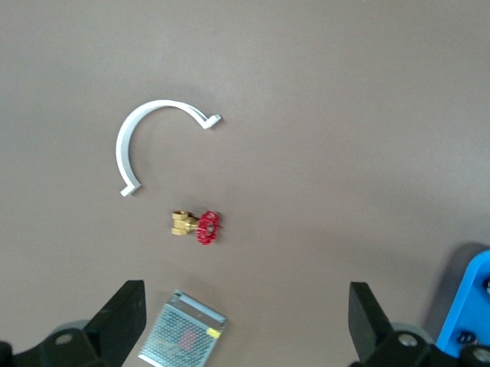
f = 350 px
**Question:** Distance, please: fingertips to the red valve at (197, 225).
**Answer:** 39.1 centimeters in a straight line.

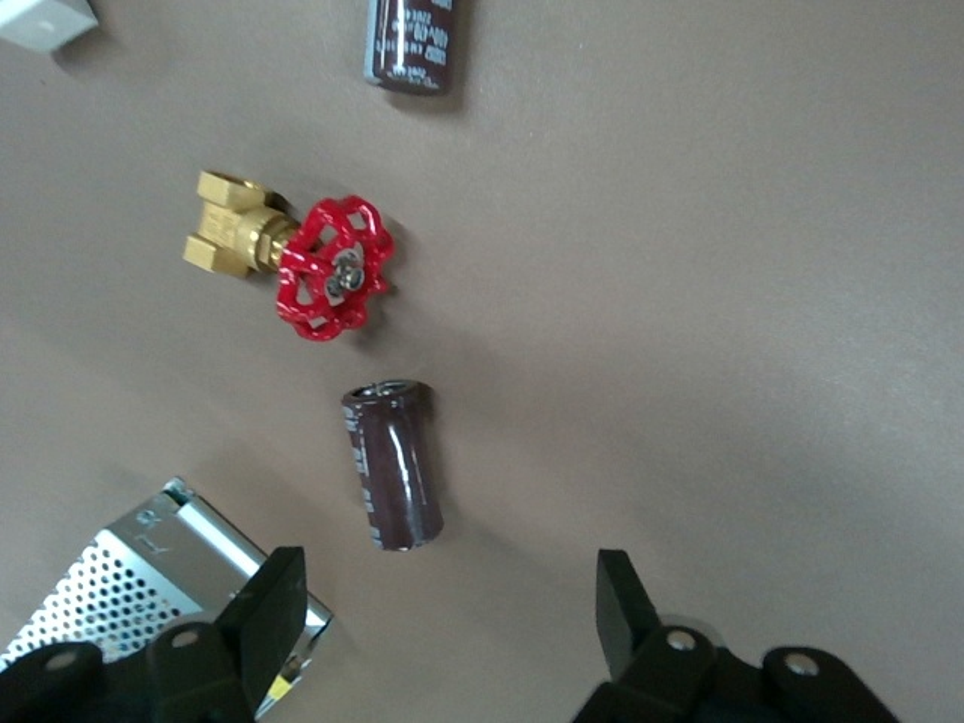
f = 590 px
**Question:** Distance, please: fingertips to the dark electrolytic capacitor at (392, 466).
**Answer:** 6.6 centimeters in a straight line.

